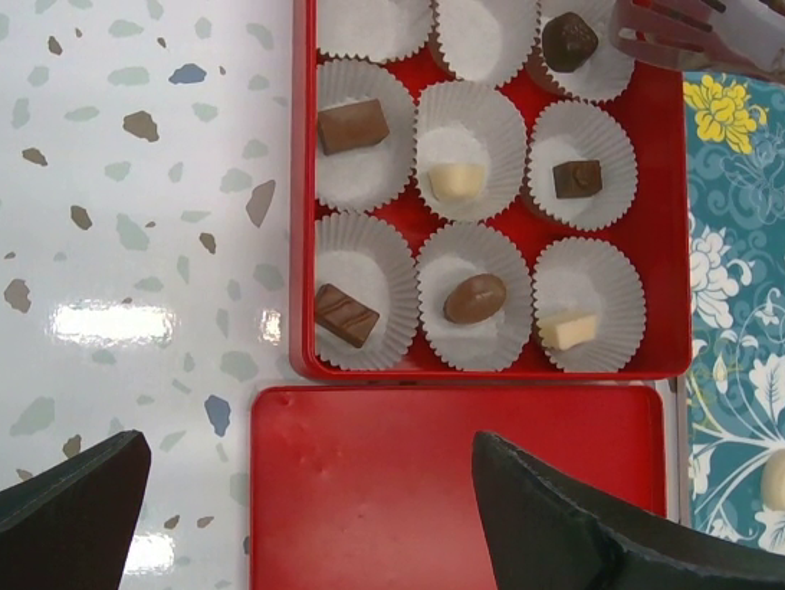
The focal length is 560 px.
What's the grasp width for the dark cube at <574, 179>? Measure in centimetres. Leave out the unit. 2.6
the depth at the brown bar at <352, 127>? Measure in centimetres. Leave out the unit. 30.0
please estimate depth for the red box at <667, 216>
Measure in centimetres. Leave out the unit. 29.8
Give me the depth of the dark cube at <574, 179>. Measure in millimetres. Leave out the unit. 325
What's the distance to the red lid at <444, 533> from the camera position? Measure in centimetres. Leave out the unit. 31.7
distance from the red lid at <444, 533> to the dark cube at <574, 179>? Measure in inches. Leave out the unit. 8.6
